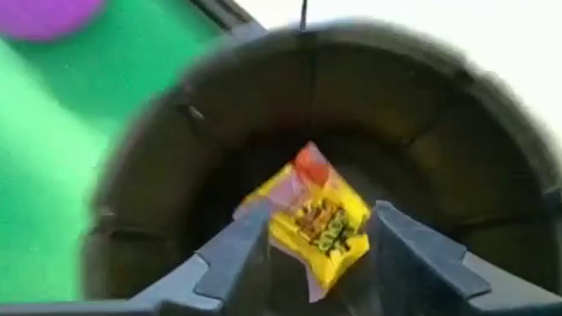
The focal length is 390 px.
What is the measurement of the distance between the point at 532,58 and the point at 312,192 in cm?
21.2

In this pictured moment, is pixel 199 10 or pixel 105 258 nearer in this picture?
pixel 105 258

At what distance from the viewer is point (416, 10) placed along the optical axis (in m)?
0.32

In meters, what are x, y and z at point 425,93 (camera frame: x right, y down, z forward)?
(0.067, -0.030, 0.179)

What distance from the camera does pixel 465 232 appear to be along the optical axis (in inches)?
7.96

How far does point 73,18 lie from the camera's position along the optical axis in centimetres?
29.4

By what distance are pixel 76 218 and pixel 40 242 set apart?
28mm

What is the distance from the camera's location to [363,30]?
0.16m

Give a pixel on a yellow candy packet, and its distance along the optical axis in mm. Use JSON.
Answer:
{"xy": [315, 231], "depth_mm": 249}

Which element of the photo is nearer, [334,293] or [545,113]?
[334,293]

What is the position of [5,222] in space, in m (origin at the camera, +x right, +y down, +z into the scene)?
(-0.193, 0.045, 0.274)

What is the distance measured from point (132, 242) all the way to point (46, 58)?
224 mm

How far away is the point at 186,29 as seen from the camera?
31.2cm

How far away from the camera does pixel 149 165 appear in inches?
6.32

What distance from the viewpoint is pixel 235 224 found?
0.09m

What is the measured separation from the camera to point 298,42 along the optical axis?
0.17m

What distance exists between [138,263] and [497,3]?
13.13 inches

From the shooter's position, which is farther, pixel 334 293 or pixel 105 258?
pixel 334 293
